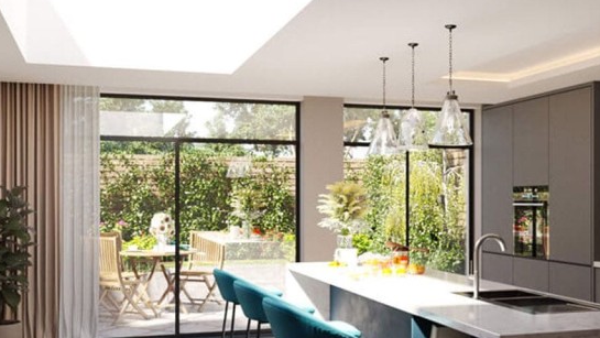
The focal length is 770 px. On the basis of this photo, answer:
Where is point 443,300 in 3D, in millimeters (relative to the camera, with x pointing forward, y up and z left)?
(3707, -642, -700)

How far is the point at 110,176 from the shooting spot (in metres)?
7.53

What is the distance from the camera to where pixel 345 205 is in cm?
523

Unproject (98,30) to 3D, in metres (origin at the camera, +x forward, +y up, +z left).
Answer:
(6.21, 1.07, 1.54)

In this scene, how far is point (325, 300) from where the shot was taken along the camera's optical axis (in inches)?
230

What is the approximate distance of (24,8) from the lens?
555cm

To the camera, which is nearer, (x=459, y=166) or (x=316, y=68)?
(x=316, y=68)

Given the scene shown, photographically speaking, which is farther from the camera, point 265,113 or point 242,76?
point 265,113

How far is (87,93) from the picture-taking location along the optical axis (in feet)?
23.9

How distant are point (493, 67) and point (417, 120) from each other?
2136 millimetres

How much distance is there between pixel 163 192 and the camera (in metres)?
7.64

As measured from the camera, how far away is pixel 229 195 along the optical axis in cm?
778

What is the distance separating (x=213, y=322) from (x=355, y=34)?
3.92 m

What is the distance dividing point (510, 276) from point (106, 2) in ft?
14.6

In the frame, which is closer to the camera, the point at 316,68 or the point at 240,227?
the point at 316,68

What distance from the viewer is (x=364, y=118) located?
809 cm

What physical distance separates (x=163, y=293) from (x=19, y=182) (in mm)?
1677

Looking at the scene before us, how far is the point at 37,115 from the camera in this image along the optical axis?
7.16 metres

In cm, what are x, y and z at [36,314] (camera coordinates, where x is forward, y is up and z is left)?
(706, -130, 233)

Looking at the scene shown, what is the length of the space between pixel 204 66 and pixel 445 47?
209 centimetres

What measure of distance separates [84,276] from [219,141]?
5.91 ft
